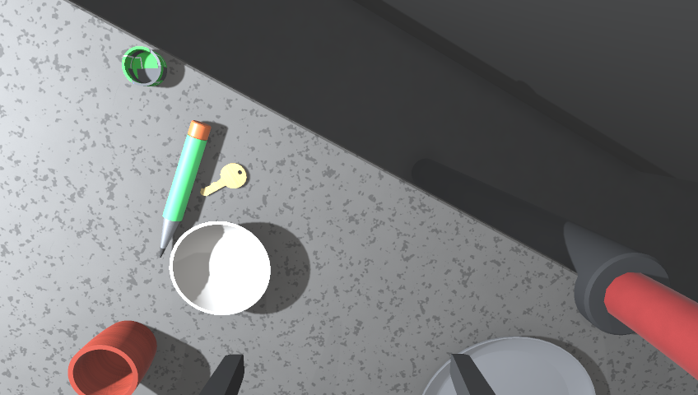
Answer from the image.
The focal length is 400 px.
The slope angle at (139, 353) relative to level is 89°.
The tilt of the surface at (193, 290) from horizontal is 61°.
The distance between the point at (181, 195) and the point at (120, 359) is 190 mm.
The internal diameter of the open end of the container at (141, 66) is 28 mm.
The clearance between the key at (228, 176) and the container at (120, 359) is 148 mm.
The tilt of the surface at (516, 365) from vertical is 90°.
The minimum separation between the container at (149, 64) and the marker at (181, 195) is 42 mm.
